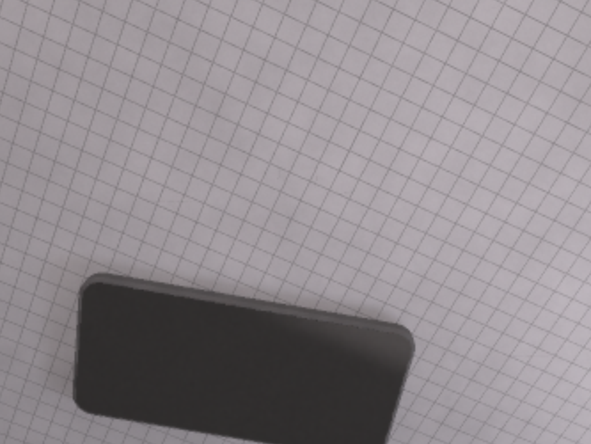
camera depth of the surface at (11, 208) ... 30.4 centimeters
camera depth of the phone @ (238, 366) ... 32.0 centimeters
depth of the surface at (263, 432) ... 33.2 centimeters
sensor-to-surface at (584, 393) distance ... 33.3 centimeters
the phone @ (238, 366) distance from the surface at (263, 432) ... 3.8 centimeters
